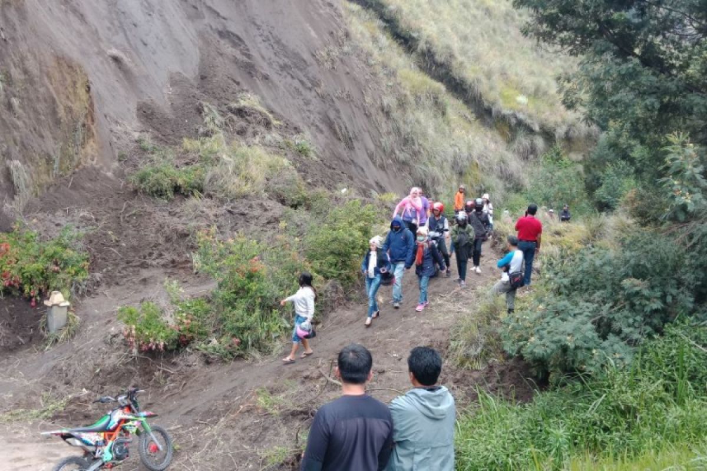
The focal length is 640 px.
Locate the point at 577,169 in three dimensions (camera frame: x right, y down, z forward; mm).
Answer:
(10246, -3003, 29094)

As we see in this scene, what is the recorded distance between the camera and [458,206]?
16.2 metres

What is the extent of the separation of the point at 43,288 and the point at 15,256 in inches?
29.8

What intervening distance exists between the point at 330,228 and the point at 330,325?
2386mm

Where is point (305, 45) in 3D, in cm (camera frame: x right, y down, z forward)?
(-164, -649, 2173)

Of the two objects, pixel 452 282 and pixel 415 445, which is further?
pixel 452 282

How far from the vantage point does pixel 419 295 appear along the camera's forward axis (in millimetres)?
11305

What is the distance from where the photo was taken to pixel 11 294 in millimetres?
10359

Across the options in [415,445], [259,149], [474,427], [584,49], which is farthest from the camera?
[259,149]

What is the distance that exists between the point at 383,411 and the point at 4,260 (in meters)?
8.95

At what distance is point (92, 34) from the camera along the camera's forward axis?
16.0 metres

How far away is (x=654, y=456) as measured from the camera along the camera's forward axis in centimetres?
476

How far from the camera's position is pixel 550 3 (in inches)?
379

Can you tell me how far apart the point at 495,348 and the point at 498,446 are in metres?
2.26

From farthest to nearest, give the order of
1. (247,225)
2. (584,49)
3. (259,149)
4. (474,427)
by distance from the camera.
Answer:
(259,149)
(247,225)
(584,49)
(474,427)

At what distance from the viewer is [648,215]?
7.98 m

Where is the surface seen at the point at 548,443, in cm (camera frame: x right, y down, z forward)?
(164, 174, 534)

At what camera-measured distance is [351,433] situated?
354 cm

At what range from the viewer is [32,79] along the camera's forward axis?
12.7 metres

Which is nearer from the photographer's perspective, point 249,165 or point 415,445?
point 415,445

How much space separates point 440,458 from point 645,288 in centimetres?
375

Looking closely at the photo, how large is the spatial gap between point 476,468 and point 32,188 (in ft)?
33.6

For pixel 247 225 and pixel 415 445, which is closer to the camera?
pixel 415 445
